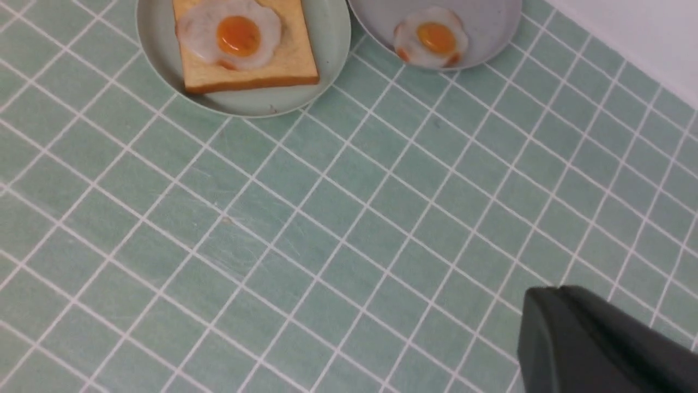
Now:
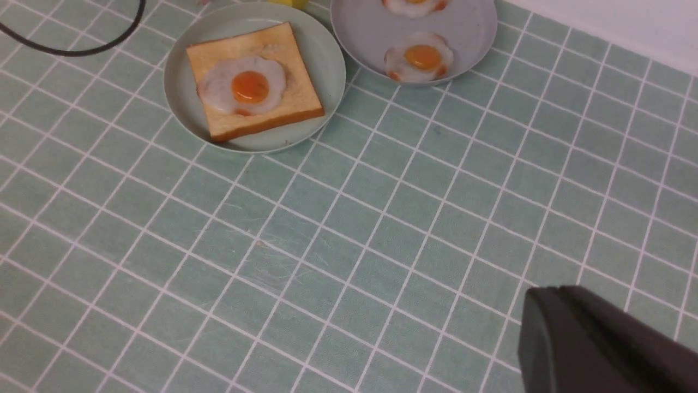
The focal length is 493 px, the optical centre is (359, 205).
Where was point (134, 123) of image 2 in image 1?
[94, 52]
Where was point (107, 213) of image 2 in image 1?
[50, 157]
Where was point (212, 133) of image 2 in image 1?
[187, 83]
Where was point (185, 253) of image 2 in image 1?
[139, 219]
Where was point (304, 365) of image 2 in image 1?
[259, 361]
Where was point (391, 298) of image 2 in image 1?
[361, 300]
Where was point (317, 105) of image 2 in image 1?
[313, 71]
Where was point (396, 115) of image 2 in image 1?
[396, 99]
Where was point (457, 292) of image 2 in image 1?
[429, 302]
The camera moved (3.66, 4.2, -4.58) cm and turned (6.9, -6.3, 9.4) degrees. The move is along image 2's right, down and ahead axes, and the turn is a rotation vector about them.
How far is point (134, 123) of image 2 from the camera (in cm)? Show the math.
In image 1: (94, 52)
Lens distortion: small
Corrected for the turn = (94, 52) rotated by (-6.9, 6.3, -9.4) degrees = (151, 158)
Parallax in y = 158 - 123 = 35 px
Pixels from centre = 158 - 205 = -47 px
Depth = (focal length × move down - pixels from centre × move ahead) / parallax = (493 × 4.2 - (-47) × (-4.58)) / 35 = (2070.6 - 215.26) / 35 = 1855.34 / 35 = 53.0 cm
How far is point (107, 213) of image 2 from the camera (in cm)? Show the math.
In image 1: (50, 157)
Lens distortion: small
Corrected for the turn = (50, 157) rotated by (-6.9, 6.3, -9.4) degrees = (122, 261)
Parallax in y = 261 - 213 = 48 px
Pixels from centre = 261 - 205 = 56 px
Depth = (focal length × move down - pixels from centre × move ahead) / parallax = (493 × 4.2 - 56 × (-4.58)) / 48 = (2070.6 - (-256.48)) / 48 = 2327.08 / 48 = 48.5 cm
